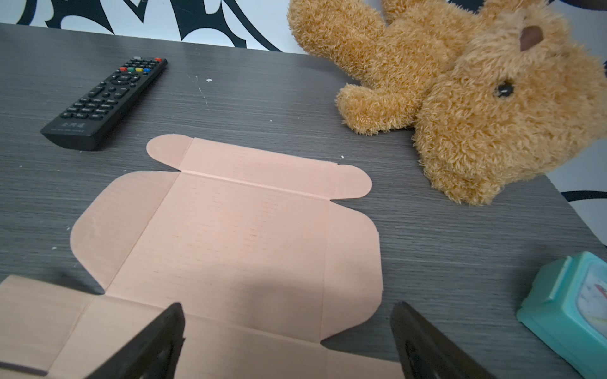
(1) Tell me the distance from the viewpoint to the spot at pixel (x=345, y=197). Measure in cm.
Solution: 18.5 cm
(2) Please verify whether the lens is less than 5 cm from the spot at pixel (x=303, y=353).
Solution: no
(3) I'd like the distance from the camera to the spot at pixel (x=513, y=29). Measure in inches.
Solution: 6.0 in
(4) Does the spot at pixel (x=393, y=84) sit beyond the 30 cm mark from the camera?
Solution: no
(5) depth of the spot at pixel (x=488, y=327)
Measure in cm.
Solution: 13.7 cm
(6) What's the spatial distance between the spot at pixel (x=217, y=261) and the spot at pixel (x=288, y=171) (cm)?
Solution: 9.3 cm
